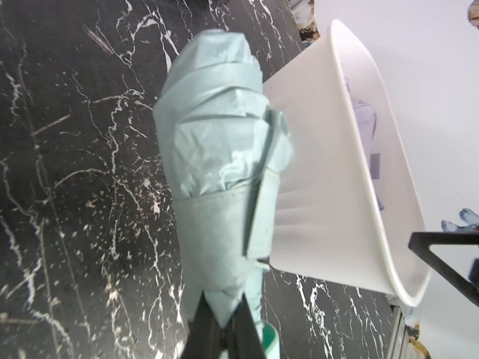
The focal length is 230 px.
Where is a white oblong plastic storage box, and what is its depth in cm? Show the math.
Location: (339, 241)
Edge pixels: (341, 22), (351, 285)
Apparent span = sqrt((351 - 341)^2 + (285 - 22)^2) = 263 px
Real span ≈ 22.1 cm
Distance = focal length * real span / apparent span = 230 * 22.1 / 263 = 19.3 cm
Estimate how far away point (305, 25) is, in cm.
54.9
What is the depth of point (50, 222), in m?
0.149
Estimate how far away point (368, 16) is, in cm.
46.2
